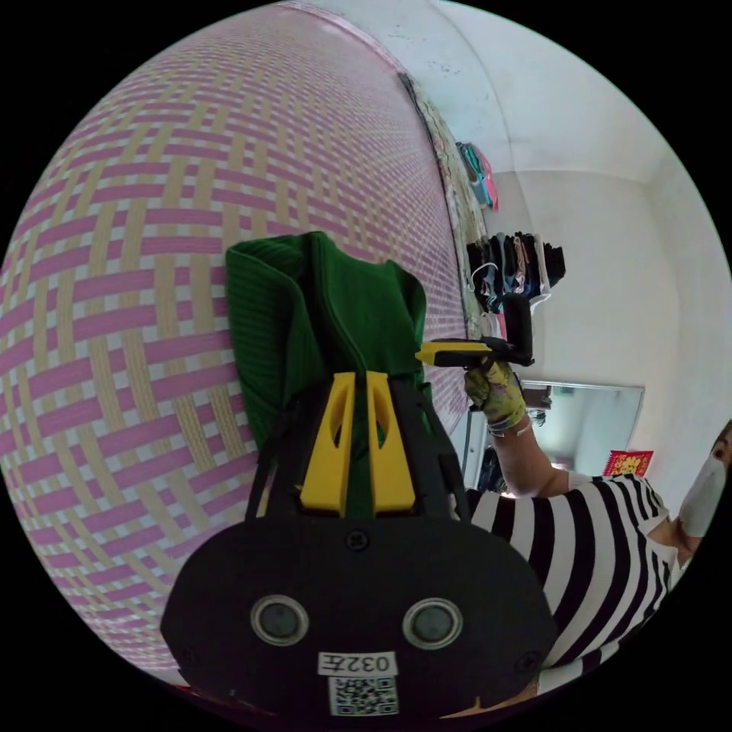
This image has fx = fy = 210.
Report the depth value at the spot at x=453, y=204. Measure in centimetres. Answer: I'd say 58.7 centimetres.
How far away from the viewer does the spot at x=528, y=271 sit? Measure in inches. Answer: Approximately 22.4 inches.
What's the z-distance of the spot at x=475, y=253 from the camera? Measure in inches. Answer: It's about 25.7 inches away.
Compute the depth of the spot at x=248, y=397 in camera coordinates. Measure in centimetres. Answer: Around 12.6 centimetres.
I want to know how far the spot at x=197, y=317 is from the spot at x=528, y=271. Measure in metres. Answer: Around 0.870 metres.
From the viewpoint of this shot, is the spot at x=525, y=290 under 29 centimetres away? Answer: no
